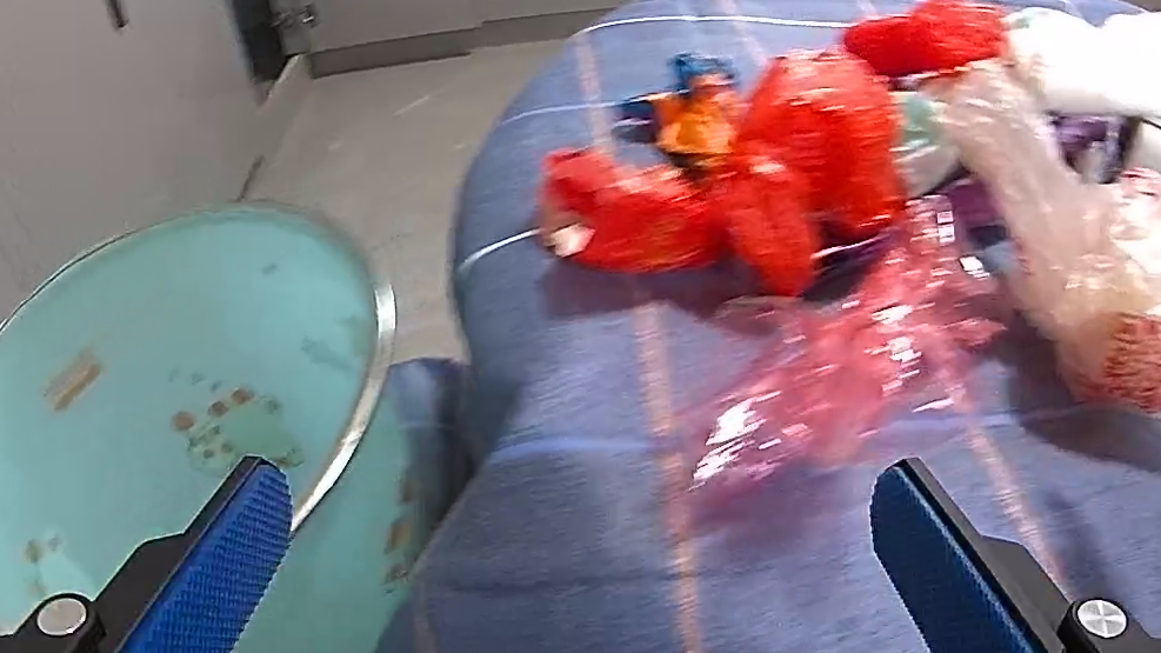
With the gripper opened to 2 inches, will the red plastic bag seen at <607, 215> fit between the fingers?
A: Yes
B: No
A
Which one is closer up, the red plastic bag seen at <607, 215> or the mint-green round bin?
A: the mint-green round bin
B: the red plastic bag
B
